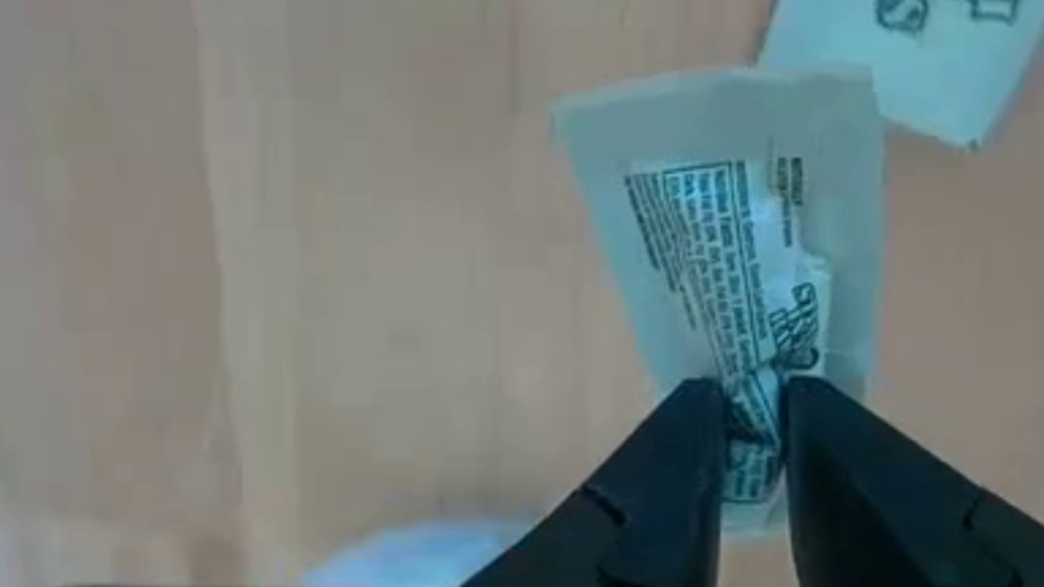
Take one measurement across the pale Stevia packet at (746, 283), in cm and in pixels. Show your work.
Physical size: about 2.9 cm
Edges: (634, 325), (882, 233)
Size in pixels = sqrt((882 - 634)^2 + (325 - 233)^2) = 265 px
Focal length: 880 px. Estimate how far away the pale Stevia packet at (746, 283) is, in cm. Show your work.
Depth = focal length * physical size / size in pixels = 880 * 2.9 / 265 = 9.6 cm
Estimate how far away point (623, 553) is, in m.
0.063
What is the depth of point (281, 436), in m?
0.158
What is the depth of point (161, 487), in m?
0.166
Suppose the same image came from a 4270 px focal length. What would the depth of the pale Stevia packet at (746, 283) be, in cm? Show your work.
Depth = focal length * physical size / size in pixels = 4270 * 2.9 / 265 = 46.7 cm
